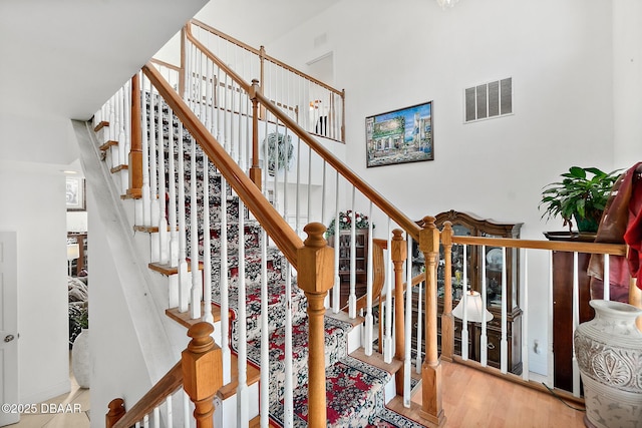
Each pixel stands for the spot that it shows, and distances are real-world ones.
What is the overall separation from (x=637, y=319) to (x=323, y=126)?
14.1 feet

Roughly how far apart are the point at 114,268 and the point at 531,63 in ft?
14.0

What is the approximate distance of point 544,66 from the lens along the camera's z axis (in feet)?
10.1

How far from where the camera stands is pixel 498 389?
173cm

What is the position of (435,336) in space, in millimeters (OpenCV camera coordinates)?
(603, 643, 1507)

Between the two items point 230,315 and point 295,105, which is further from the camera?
point 295,105

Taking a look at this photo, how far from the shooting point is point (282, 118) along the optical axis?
77.7 inches

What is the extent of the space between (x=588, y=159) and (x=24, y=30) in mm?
4146

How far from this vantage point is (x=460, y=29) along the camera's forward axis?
144 inches

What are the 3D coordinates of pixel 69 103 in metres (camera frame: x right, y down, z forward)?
(-1.57, -0.69, 1.79)

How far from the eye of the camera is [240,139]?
8.13ft

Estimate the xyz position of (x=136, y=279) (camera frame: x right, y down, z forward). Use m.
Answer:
(-1.01, 0.36, 1.57)

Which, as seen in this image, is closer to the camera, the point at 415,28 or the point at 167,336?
the point at 167,336

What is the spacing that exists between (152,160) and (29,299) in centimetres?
281

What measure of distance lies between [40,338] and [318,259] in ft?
12.9

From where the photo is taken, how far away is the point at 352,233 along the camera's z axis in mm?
1688

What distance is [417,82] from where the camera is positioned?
4027mm

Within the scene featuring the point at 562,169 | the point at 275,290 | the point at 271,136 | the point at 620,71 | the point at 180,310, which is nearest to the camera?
the point at 180,310

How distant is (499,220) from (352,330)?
2.54m

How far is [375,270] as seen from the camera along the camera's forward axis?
72.6 inches

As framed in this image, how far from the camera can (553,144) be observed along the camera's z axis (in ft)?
9.96

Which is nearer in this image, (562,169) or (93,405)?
(93,405)

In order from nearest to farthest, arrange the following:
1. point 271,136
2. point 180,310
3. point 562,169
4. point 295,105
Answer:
point 180,310
point 562,169
point 271,136
point 295,105
